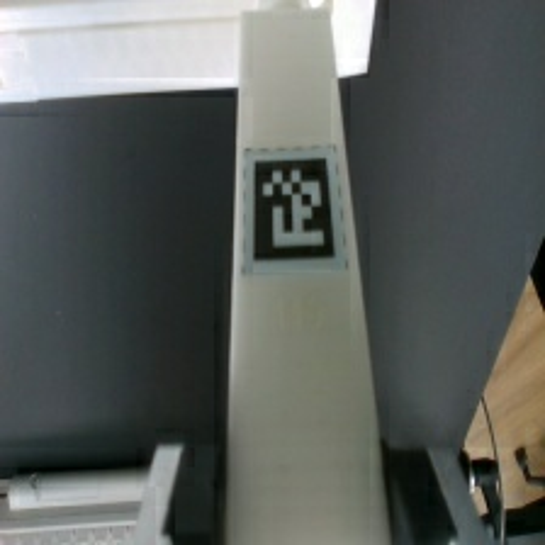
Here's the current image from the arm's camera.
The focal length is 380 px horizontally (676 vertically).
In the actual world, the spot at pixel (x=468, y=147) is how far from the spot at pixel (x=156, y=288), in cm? 24.0cm
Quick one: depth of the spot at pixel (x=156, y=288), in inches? 12.2in
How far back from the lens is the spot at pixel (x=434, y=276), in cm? 32.2cm
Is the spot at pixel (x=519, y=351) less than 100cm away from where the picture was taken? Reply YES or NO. NO
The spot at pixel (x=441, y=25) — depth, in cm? 22.9cm
